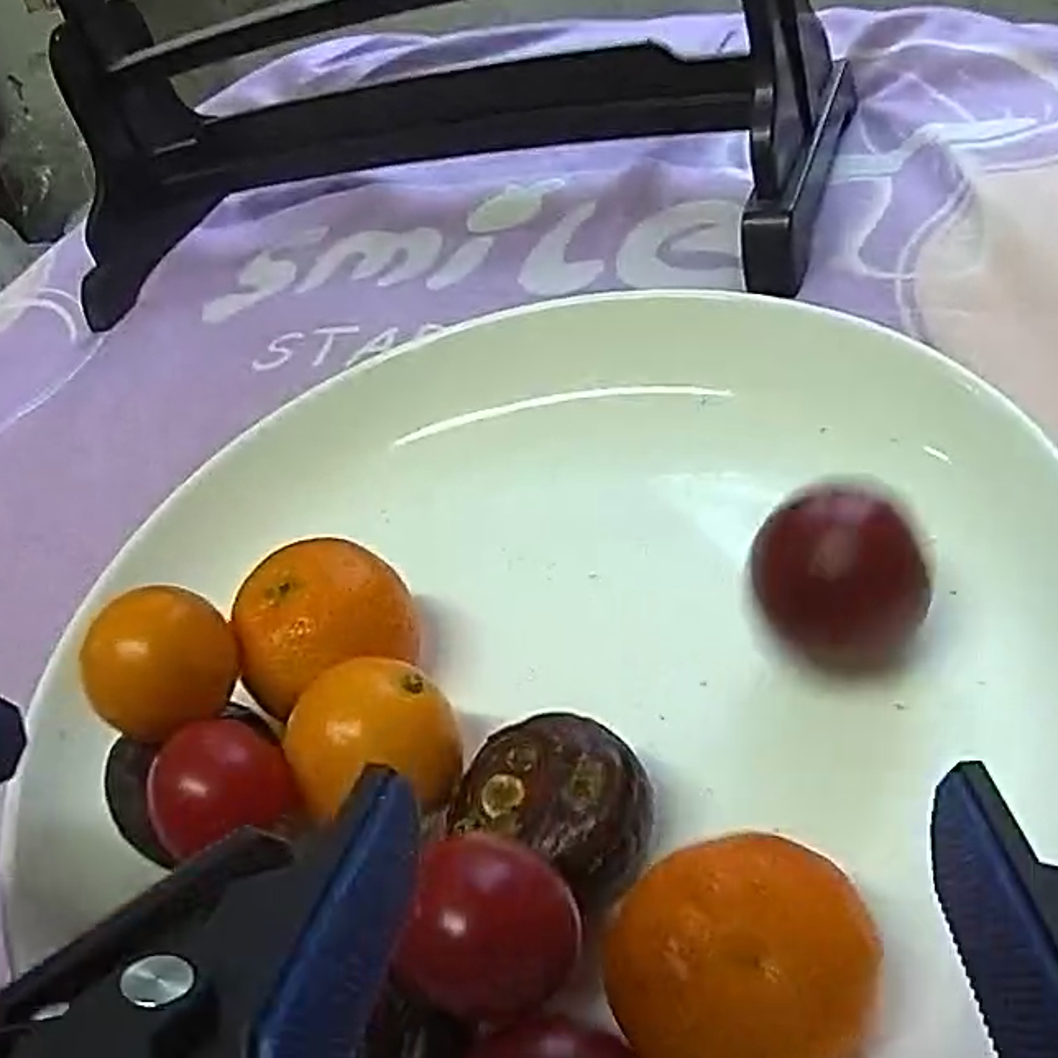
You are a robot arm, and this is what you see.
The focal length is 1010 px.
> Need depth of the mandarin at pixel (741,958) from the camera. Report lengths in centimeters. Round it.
14 cm
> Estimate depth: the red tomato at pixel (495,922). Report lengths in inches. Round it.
6 in
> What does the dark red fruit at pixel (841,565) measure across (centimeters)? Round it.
3 cm
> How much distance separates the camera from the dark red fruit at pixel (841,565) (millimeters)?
195 mm
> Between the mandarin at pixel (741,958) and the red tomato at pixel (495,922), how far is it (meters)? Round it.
0.04 m
